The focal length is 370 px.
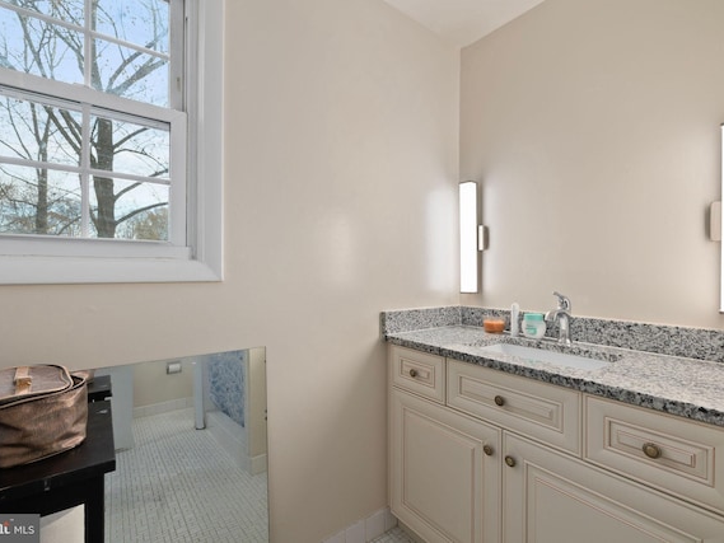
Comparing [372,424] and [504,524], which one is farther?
[372,424]

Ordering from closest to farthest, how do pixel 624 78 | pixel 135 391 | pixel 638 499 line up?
pixel 638 499 → pixel 135 391 → pixel 624 78

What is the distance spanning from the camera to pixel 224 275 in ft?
4.45

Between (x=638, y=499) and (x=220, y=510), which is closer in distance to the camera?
(x=638, y=499)

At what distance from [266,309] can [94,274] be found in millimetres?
568

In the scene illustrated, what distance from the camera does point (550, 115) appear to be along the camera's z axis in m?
1.75

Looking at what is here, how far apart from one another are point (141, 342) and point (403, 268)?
1.18 metres

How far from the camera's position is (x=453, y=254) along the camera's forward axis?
210 centimetres

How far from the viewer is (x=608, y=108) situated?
1.56 meters

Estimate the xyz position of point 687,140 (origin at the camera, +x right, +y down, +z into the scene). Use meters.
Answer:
(1.19, -0.48, 1.36)

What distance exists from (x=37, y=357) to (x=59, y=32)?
1.00m

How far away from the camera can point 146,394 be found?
47.6 inches

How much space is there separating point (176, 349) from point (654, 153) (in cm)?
191

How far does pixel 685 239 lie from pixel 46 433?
1.95 meters

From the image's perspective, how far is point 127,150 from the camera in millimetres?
1257

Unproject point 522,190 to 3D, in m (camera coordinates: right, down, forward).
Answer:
(0.80, -0.41, 1.87)

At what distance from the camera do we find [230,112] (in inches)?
53.6

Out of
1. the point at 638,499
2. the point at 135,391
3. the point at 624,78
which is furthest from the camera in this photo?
the point at 624,78

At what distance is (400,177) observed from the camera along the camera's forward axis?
1.87 meters

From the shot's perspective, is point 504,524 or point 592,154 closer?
point 504,524

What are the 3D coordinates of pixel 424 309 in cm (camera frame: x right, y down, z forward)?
(33, 20, 194)

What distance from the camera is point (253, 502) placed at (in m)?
1.38

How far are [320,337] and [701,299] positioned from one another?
56.4 inches
